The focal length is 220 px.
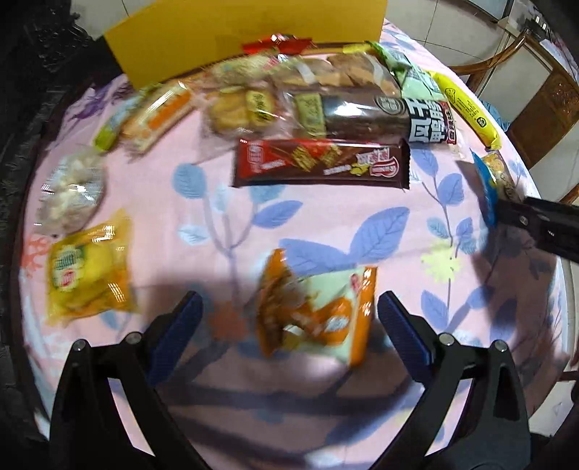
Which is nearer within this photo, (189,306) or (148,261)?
(189,306)

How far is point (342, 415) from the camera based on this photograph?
0.10 metres

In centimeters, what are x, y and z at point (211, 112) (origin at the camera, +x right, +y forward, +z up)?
(-6.3, 15.7, 9.7)

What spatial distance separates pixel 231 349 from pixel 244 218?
0.271 feet

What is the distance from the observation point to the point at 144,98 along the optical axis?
0.503ft

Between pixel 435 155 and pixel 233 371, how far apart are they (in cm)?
22.2

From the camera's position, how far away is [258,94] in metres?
0.14

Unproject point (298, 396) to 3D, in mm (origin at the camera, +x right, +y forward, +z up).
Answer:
(6, 103, -97)

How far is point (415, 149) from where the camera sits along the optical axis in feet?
0.51

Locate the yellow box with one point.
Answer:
[231,32]

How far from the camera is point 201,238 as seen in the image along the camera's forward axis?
5.47 inches

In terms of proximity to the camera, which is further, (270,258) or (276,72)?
(276,72)

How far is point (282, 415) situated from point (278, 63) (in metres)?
0.25

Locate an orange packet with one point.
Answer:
(315,310)

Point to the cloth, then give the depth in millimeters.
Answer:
[203,216], 144 millimeters

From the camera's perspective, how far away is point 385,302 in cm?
10.0

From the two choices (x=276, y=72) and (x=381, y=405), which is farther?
(x=276, y=72)

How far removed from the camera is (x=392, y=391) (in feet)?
0.32

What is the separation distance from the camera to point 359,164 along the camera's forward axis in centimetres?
13.4

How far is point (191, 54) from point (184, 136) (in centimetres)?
10.9
